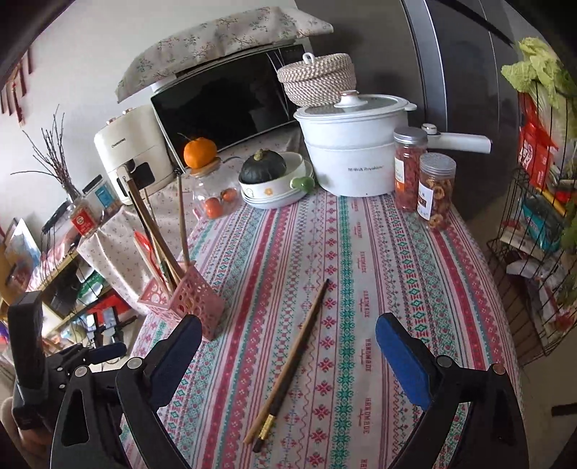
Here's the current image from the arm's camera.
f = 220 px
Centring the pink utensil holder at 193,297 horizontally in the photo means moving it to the right.
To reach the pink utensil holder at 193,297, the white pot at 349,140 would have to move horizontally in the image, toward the left.
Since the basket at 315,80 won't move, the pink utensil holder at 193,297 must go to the right in the image to meet it.
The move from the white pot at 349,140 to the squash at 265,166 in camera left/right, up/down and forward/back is 14.8 cm left, 1.0 cm down and 10.2 cm forward.
